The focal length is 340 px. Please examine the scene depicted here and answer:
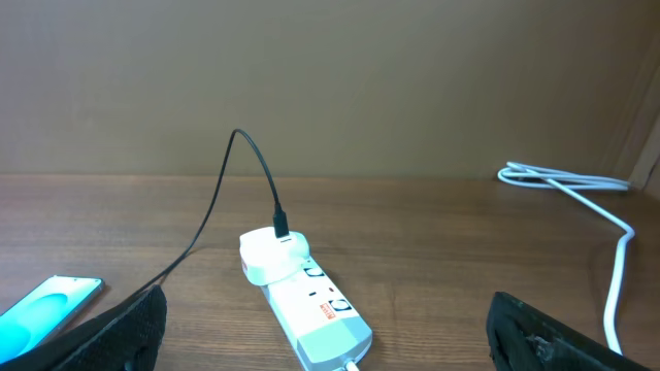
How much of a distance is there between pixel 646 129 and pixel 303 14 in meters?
0.614

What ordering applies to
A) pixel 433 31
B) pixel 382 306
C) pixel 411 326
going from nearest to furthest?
pixel 411 326, pixel 382 306, pixel 433 31

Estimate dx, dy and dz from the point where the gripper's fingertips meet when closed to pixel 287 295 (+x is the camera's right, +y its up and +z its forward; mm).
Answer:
(-38, -73, 231)

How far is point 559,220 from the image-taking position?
1.634ft

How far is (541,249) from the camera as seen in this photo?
0.430 meters

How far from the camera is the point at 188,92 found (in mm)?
585

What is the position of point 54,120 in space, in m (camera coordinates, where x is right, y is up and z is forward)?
(-0.506, 0.120, 0.615)

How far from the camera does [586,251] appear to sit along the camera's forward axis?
0.427 m

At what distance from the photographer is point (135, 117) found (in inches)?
23.98

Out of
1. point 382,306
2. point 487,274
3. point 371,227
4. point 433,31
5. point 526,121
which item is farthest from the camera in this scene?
point 526,121

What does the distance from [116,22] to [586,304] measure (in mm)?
751

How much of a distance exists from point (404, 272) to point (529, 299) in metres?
0.132

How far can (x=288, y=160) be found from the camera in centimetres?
63.7

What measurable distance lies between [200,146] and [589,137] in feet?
2.342

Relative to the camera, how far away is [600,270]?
15.50 inches

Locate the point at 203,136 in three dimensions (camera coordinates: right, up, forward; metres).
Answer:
(-0.228, 0.089, 0.620)

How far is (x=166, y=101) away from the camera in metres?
0.594

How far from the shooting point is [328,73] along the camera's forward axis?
22.28 inches

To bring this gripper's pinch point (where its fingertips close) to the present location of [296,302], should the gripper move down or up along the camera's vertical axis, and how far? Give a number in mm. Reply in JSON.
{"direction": "down", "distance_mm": 77}

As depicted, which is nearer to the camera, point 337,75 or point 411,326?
point 411,326

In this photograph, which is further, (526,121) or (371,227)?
(526,121)

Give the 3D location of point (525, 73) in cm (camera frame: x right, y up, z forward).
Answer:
(33.3, 18.6, 55.6)

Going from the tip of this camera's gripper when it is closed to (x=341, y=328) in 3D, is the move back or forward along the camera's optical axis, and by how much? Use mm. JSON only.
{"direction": "forward", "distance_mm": 195}

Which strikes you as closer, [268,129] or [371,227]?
[371,227]

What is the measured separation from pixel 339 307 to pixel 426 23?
1.486 ft

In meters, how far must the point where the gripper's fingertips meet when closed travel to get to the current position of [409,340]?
0.250

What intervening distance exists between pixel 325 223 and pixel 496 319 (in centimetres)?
40.5
